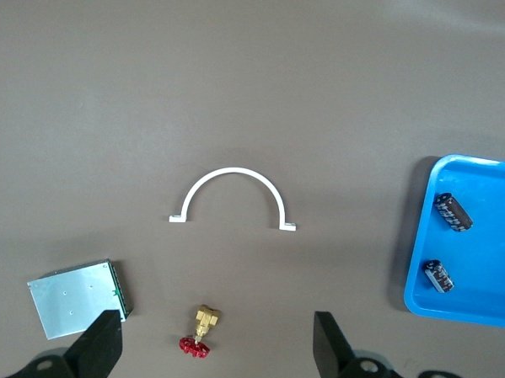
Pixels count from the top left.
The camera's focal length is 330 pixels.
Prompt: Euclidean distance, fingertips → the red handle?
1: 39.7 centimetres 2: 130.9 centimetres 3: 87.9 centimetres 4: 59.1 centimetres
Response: 1

